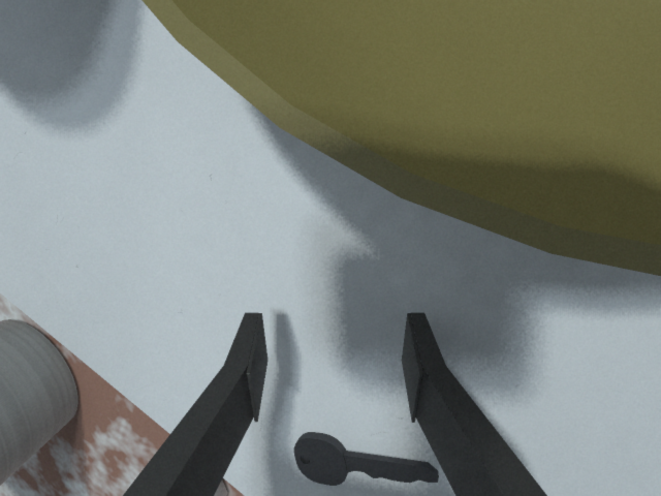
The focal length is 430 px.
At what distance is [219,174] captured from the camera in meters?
0.141

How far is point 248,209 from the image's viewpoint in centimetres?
14.1

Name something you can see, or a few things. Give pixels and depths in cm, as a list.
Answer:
- key (337,462): 15.8 cm

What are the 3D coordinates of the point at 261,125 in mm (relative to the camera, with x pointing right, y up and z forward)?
(-21, 37, 130)

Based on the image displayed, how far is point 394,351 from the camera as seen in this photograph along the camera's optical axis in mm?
138

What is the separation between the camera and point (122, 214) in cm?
16.2

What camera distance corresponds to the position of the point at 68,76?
15.1 centimetres

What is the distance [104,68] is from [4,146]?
65 mm

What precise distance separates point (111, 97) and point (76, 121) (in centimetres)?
2.0

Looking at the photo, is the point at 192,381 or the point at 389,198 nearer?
the point at 389,198

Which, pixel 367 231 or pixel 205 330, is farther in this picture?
pixel 205 330

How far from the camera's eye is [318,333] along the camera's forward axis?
0.481 feet

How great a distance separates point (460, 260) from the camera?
121mm

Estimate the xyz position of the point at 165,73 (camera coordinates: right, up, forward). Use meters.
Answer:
(-0.052, 0.055, 0.136)

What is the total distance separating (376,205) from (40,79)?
0.130 m

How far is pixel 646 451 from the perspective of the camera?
11.9 centimetres

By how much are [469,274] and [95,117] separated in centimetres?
13.6
